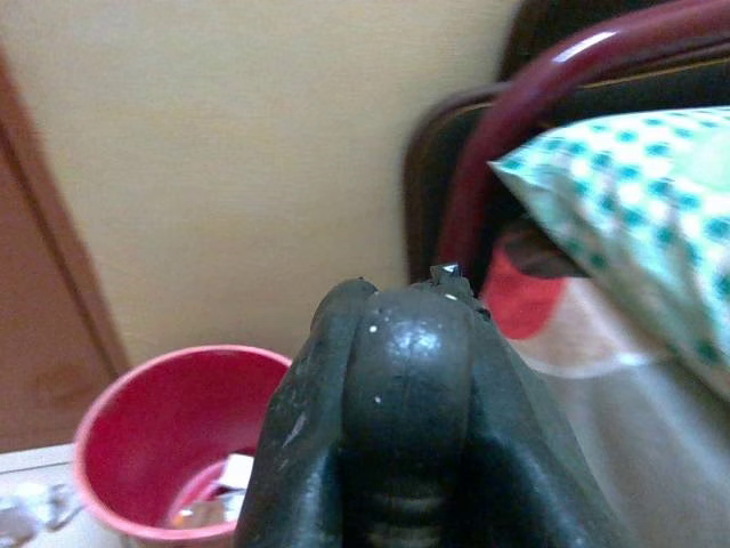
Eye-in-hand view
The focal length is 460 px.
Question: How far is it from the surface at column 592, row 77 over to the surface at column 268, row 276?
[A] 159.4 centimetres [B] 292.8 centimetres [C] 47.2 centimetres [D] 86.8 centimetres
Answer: C

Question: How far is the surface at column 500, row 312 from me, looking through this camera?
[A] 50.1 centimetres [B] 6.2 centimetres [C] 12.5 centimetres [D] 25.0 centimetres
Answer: A

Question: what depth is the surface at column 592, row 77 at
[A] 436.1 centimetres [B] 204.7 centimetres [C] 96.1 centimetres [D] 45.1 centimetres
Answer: D

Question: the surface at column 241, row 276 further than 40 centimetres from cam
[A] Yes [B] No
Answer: A

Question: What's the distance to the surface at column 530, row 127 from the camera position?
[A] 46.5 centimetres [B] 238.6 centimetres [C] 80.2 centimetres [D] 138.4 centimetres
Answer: A

